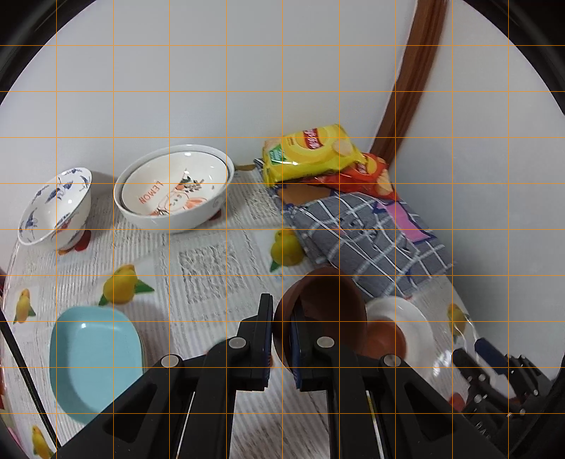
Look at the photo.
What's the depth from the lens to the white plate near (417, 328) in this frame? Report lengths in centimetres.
21.6 cm
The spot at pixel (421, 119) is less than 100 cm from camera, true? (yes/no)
yes
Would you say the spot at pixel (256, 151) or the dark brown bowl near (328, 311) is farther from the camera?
the spot at pixel (256, 151)
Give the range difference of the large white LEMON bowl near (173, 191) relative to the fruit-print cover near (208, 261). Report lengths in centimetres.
6.0 cm
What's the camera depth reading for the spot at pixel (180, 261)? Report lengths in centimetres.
27.2 cm
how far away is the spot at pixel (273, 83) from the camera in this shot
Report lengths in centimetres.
32.8 cm
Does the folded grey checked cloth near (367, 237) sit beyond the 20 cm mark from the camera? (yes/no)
yes
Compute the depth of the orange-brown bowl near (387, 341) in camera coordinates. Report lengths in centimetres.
22.1 cm
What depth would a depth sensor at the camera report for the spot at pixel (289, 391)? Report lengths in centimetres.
20.0 cm
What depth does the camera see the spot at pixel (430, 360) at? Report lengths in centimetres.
18.5 cm
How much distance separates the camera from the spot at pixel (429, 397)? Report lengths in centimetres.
4.3 cm
